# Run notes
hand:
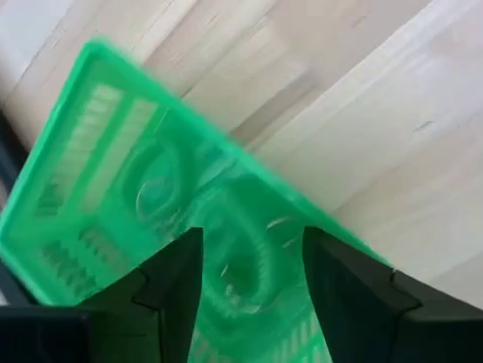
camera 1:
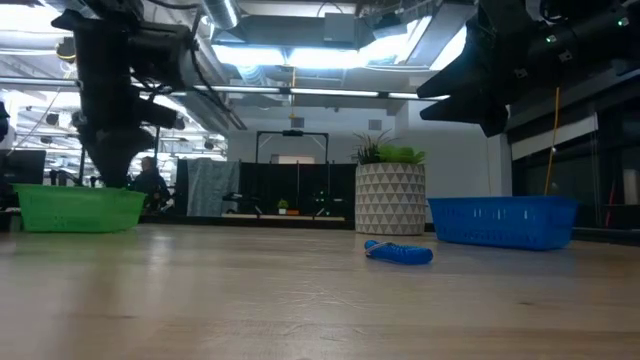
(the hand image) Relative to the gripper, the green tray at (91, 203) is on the left.
